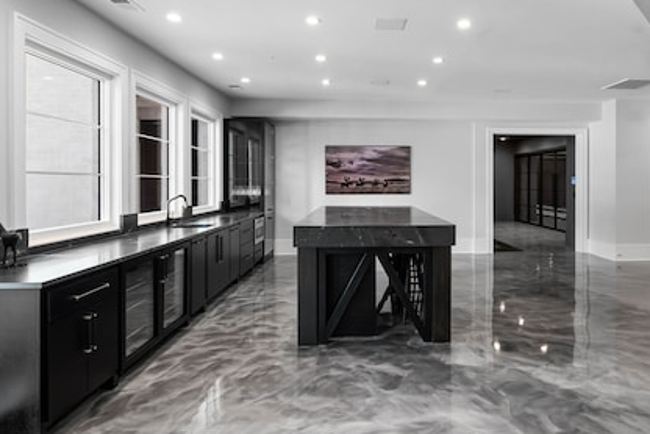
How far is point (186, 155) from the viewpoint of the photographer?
627 centimetres

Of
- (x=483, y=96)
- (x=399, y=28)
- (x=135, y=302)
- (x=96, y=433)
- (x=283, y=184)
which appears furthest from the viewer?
(x=283, y=184)

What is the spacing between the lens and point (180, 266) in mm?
4453

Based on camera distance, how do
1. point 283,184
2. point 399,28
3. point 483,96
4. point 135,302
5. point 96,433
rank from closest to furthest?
point 96,433 → point 135,302 → point 399,28 → point 483,96 → point 283,184

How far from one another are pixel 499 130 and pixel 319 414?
714cm

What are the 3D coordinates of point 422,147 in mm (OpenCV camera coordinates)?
(1740, -1233, 8934)

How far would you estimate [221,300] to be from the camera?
5.68 metres

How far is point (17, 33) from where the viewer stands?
3.31 m

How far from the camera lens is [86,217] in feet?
14.8

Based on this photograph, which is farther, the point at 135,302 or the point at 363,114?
the point at 363,114

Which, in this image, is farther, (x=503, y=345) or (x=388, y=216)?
(x=388, y=216)

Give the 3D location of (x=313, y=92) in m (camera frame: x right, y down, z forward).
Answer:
(-0.15, -1.85, 7.68)

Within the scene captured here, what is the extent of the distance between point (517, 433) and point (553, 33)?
350 centimetres

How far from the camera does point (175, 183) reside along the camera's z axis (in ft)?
20.2

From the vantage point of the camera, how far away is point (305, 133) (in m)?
9.07

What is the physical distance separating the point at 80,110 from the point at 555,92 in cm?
618

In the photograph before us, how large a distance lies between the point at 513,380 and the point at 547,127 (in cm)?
656

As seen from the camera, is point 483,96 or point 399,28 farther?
point 483,96

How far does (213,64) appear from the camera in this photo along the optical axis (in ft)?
19.7

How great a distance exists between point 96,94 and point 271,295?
2.65m

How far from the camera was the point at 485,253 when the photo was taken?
8719mm

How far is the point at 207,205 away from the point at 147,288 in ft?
12.1

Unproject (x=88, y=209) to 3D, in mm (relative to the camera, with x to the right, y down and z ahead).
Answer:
(-1927, -66, 4550)
